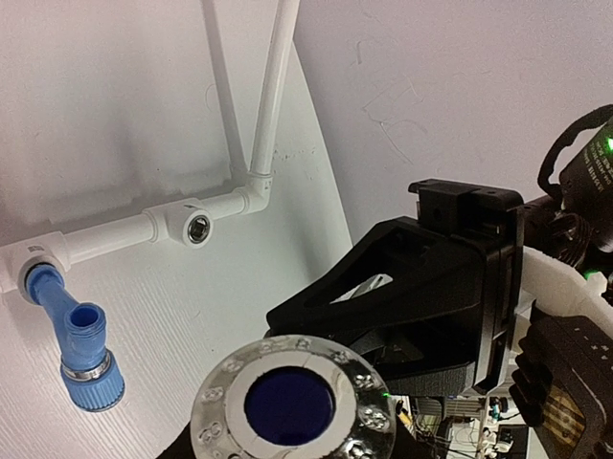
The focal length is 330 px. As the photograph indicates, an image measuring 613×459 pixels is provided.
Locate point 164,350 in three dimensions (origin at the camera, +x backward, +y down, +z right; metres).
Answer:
(-0.298, 0.130, -0.138)

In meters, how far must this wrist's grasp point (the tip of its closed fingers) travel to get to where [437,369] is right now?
0.060

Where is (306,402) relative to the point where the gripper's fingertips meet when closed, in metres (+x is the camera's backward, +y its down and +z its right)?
(0.028, -0.012, 0.001)

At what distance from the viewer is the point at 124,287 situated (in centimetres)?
27.6

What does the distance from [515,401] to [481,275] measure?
0.048 meters

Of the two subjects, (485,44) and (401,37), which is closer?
(485,44)

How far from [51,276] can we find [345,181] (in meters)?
0.551

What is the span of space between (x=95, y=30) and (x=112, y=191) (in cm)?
18.2

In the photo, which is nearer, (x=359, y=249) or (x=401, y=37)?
(x=359, y=249)

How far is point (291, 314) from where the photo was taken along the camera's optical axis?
11.8cm

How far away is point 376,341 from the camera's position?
0.490ft

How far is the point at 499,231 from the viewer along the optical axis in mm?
111

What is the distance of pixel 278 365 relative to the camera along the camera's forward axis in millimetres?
73

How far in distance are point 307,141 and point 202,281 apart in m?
0.323

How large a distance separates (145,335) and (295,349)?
267mm

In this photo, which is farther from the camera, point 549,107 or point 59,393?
point 549,107

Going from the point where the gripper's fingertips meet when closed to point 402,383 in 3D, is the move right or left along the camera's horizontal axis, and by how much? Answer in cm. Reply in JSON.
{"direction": "right", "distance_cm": 4.2}

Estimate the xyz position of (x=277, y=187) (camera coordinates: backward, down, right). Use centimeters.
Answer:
(-48.0, -5.3, -3.2)

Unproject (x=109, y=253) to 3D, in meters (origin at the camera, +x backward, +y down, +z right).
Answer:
(-0.268, 0.028, -0.176)

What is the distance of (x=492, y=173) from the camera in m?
0.495

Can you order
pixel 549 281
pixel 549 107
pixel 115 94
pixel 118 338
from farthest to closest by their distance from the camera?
pixel 549 107 → pixel 115 94 → pixel 118 338 → pixel 549 281

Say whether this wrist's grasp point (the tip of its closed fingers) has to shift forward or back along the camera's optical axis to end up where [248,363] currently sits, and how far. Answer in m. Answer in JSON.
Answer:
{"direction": "back", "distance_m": 0.018}

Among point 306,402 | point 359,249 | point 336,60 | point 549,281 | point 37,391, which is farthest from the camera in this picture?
point 336,60

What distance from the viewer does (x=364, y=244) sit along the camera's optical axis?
0.482ft

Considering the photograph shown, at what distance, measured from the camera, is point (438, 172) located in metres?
0.547

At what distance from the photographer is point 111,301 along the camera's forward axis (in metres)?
0.263

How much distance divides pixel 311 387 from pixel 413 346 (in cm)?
8.3
